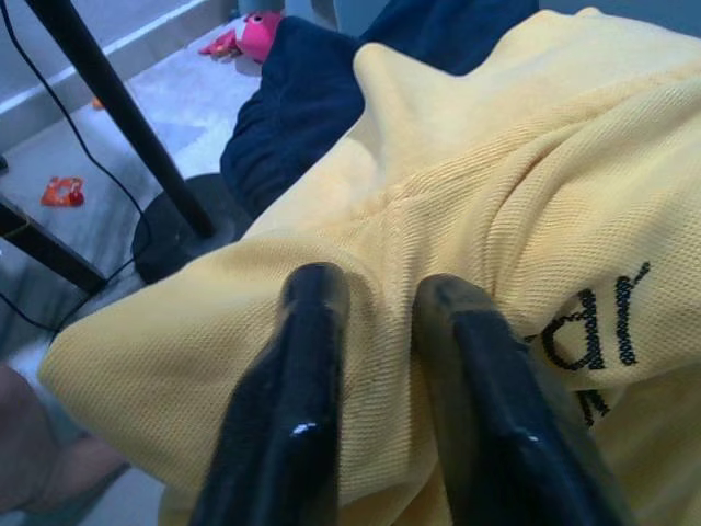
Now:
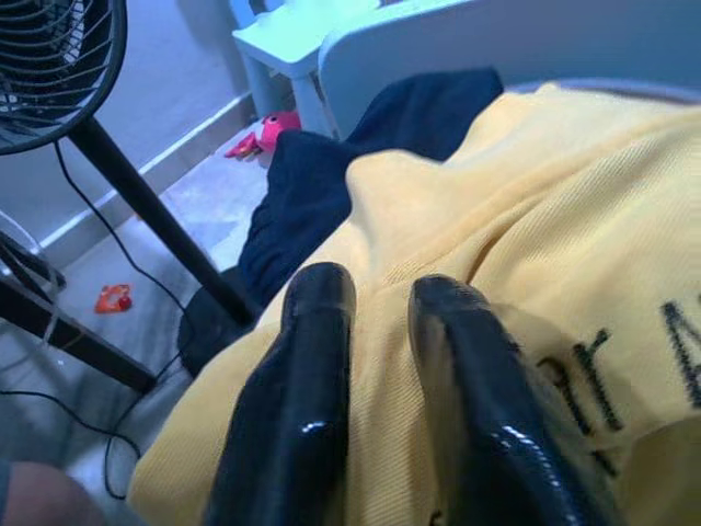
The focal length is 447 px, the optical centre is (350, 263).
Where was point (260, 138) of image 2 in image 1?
[240, 38]
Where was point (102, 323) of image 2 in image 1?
[49, 217]
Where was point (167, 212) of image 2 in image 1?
[132, 103]
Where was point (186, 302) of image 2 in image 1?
[145, 206]
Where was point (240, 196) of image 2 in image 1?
[212, 100]
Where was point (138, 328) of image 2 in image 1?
[90, 226]
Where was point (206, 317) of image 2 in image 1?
[165, 224]
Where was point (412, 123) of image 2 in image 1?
[437, 29]
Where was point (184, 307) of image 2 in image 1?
[142, 211]
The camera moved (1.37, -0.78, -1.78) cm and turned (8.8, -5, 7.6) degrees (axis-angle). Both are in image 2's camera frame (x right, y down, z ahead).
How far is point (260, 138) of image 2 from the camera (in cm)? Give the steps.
In image 1: (240, 38)
Lens distortion: small
With the camera's turn undone = (240, 38) rotated by (-8.8, 5, -7.6) degrees = (264, 134)
Disparity in x = 264 − 260 = 4 px, too small to triangulate
Depth ≈ 120.9 cm
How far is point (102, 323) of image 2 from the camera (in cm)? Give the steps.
In image 1: (49, 217)
Lens distortion: small
With the camera's turn undone = (49, 217) rotated by (-8.8, 5, -7.6) degrees = (103, 322)
Disparity in x = 103 − 102 = 1 px, too small to triangulate
Depth ≈ 104.0 cm
